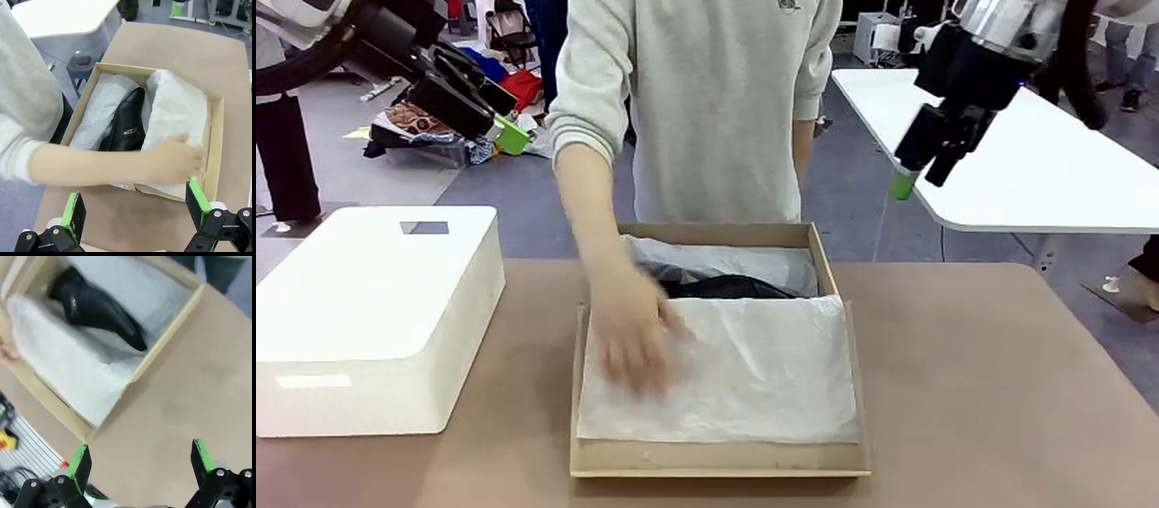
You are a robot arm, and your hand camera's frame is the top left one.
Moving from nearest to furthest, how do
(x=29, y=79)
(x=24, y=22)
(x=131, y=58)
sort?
(x=29, y=79)
(x=131, y=58)
(x=24, y=22)

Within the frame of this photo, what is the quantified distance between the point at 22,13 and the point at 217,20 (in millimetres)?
2143

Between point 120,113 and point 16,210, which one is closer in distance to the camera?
point 120,113

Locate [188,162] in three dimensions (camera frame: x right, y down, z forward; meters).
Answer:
(0.122, 0.072, 0.357)

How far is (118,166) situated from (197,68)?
52.6 cm

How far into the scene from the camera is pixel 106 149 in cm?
50.7

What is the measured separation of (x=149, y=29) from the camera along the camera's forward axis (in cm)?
80.3

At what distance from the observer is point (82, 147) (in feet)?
1.57

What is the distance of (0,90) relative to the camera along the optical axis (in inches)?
15.67

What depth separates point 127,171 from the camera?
0.33 meters

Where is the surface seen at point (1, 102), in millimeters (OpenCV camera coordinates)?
(-313, -60, 406)

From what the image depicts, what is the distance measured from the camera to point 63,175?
334mm

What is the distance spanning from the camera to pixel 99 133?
0.49m

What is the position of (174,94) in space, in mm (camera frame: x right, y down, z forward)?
(134, -88, 511)

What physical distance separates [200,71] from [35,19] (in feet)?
3.49

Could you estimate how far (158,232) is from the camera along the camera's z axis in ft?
1.47

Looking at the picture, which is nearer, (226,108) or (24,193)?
(226,108)

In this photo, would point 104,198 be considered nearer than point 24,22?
Yes

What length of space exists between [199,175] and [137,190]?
0.18m

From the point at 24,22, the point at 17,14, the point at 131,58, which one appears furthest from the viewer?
the point at 17,14

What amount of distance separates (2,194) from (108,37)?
5.703ft

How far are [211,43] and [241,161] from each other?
0.52 m

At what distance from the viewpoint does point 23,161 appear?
32.9 centimetres
